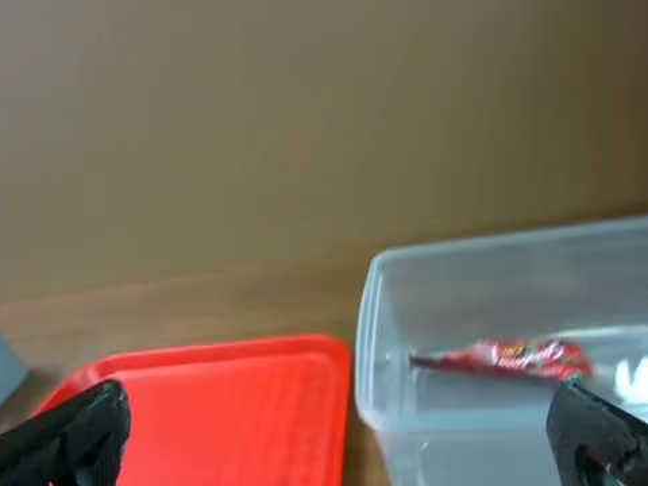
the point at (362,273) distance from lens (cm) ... 55.6
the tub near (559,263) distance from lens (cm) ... 34.4
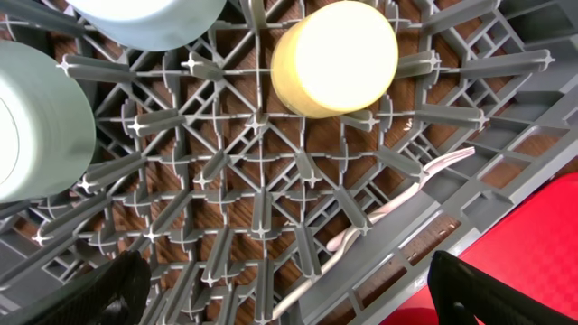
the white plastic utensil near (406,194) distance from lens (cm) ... 26.5
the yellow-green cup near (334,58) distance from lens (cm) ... 15.5
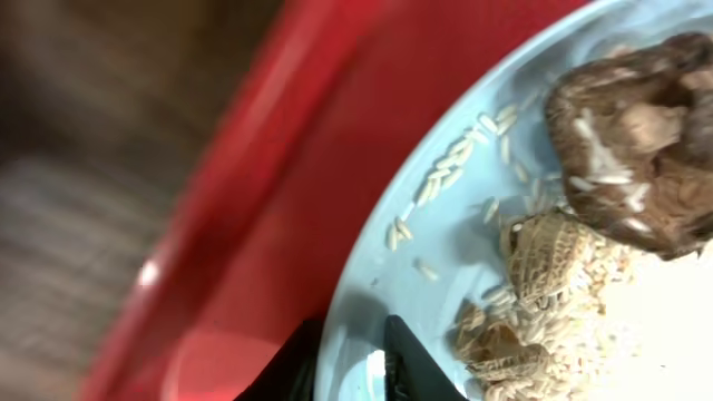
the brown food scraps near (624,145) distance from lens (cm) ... 7.0
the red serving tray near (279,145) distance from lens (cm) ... 8.0
